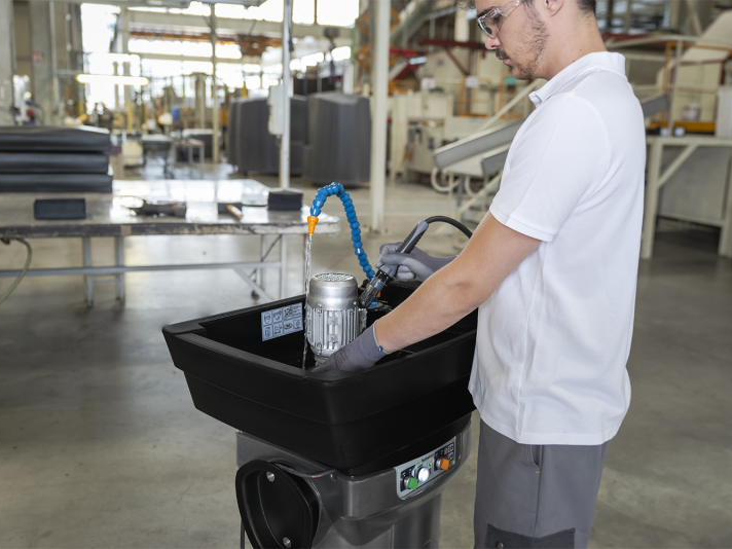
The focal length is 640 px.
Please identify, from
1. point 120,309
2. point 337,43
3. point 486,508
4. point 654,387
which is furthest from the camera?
point 337,43

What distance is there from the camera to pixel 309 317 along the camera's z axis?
1.11 m

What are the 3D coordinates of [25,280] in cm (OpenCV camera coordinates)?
(-246, 4, 460)

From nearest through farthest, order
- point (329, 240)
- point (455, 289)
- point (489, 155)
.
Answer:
point (455, 289) → point (489, 155) → point (329, 240)

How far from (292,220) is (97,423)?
3.60ft

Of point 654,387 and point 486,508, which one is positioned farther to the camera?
point 654,387

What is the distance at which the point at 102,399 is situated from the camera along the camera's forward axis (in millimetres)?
2686

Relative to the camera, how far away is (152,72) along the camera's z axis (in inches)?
818

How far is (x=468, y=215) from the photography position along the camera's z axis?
20.1 ft

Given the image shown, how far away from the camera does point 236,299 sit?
4191 millimetres

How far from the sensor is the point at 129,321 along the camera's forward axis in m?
3.71

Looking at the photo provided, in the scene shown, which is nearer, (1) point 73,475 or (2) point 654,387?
(1) point 73,475

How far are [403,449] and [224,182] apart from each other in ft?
10.9

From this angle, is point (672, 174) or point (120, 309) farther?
point (672, 174)

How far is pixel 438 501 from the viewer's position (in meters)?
1.28

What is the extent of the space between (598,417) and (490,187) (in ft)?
15.8

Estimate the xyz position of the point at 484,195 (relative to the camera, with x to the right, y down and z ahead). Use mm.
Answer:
(1095, -725, 5904)

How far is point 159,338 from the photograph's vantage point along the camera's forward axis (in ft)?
11.3

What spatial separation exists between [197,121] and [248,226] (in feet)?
57.6

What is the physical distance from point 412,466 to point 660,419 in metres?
1.99

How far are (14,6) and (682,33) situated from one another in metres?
15.6

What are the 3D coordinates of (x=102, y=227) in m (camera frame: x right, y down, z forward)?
(-0.98, -0.17, 2.37)

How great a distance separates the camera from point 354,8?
17.4 meters
